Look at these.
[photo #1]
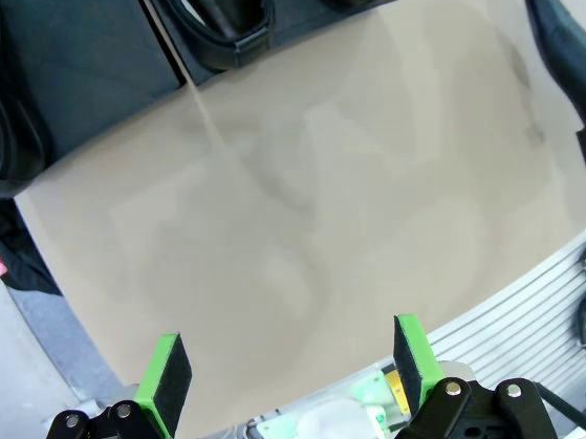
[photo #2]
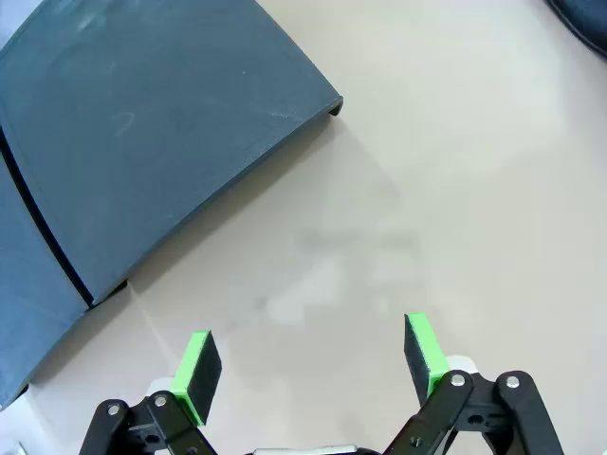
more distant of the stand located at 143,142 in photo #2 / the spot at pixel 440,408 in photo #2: The stand located at 143,142 in photo #2
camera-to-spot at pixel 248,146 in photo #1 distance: 39.5 cm
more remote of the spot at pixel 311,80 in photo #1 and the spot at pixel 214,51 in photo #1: The spot at pixel 311,80 in photo #1
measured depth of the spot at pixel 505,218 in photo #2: 22.8 cm
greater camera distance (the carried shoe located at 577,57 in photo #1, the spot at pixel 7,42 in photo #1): The carried shoe located at 577,57 in photo #1
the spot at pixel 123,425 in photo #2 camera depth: 8.3 cm
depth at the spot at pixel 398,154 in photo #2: 24.6 cm
